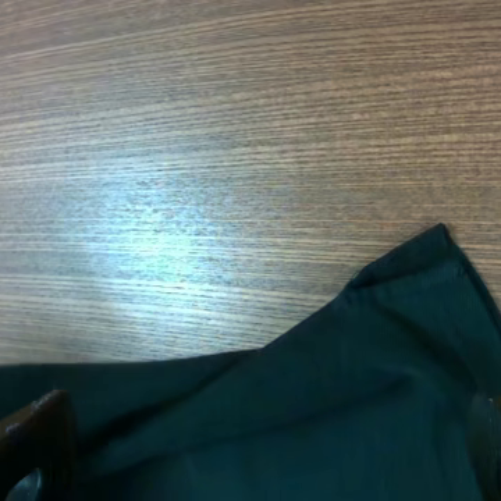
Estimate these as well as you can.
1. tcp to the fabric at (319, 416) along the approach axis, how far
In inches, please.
around 3.0 in
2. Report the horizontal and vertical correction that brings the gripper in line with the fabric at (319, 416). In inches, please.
right by 0.6 in, then down by 3.0 in
